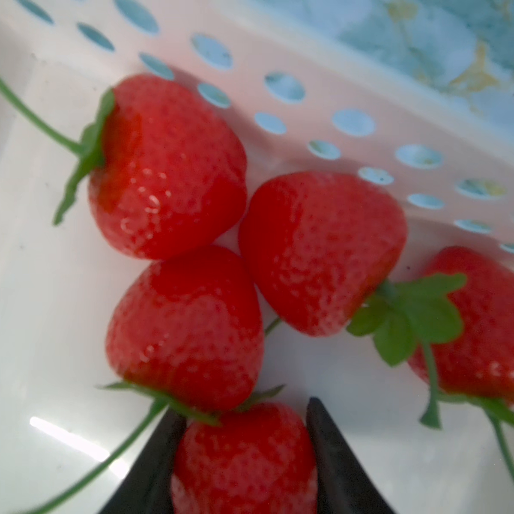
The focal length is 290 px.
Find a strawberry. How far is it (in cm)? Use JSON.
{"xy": [243, 458], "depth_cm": 6.7}
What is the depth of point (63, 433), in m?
0.093
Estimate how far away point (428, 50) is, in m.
0.096
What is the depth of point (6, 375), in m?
0.090
